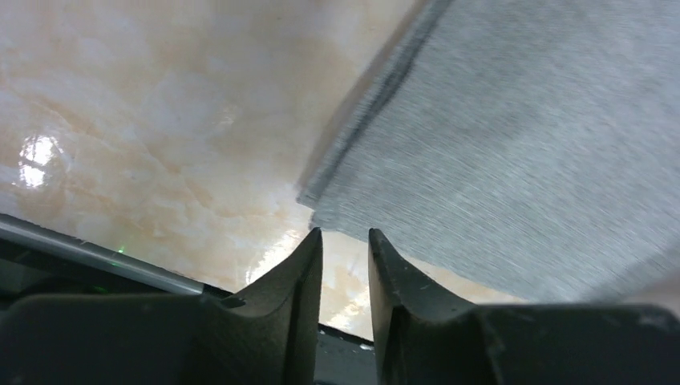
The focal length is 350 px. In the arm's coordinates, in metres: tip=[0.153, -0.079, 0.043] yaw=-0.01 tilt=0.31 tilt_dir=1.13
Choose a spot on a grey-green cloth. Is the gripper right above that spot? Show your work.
Grey-green cloth: pixel (506, 164)
Spot straight below the gripper: (336, 190)
Offset right in the picture: about 0.089 m
Offset up in the picture: about 0.011 m
Picture right, in the arm's axes = (cos(yaw), sin(yaw)) = (cos(-0.01), sin(-0.01)) = (1.000, -0.010)
Picture up, in the arm's axes = (-sin(yaw), cos(yaw)) = (0.010, 1.000)
Move = offset right * picture right + offset up * picture up = 0.089 * (1.000, -0.010) + 0.011 * (0.010, 1.000) = (0.089, 0.010) m
Target = tip + move = (0.153, -0.079) + (0.089, 0.010) = (0.242, -0.069) m
Length of the move = sqrt(0.089^2 + 0.010^2) = 0.090 m
Lined up (within 0.02 m)? 0.090 >= 0.02, so no
